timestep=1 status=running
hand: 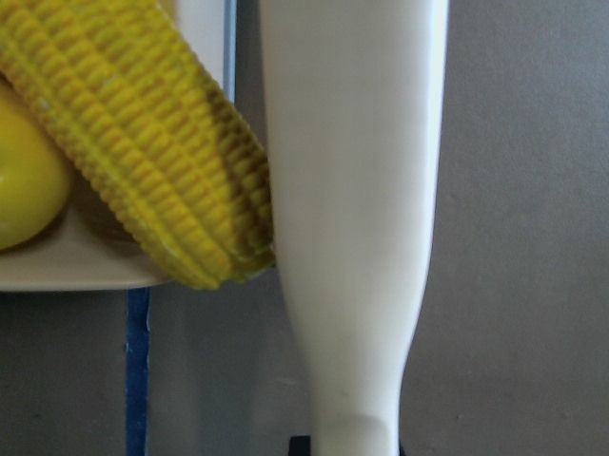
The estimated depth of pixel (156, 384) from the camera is 20.6 cm.
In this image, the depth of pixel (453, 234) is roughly 20.8 cm.
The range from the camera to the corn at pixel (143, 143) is 11.0 cm.
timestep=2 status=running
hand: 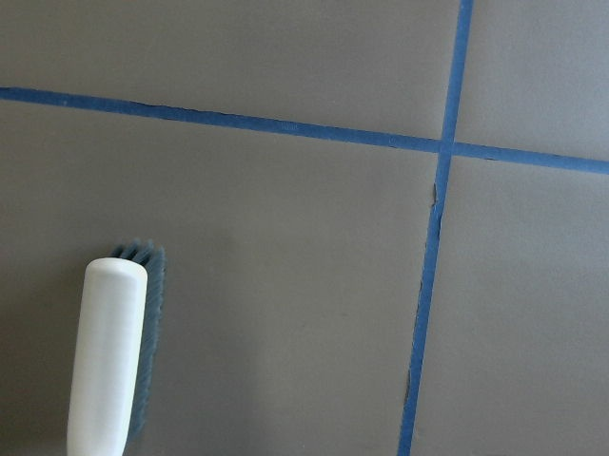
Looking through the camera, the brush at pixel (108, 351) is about 27.8 cm away.
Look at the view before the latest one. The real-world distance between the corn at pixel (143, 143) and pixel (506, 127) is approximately 16.0 cm.
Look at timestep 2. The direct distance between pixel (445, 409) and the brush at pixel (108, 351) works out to 25.8 cm.
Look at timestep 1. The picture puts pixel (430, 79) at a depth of 10.1 cm.
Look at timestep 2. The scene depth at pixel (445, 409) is 35.4 cm.
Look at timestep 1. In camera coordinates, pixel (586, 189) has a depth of 21.3 cm.
